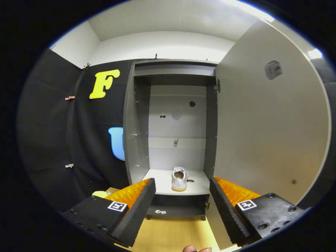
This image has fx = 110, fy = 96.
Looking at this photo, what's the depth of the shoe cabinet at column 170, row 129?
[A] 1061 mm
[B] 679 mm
[B] 679 mm

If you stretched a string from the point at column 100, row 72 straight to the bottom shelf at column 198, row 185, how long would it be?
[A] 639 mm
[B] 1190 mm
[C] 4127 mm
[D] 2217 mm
[B] 1190 mm

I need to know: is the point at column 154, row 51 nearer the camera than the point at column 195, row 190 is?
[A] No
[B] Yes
[A] No

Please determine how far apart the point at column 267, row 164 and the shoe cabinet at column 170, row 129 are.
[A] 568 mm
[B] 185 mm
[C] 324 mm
[A] 568 mm

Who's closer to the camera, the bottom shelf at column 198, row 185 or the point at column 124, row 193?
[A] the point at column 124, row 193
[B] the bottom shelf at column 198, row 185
[A] the point at column 124, row 193

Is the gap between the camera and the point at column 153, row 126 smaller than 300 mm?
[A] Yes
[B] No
[B] No

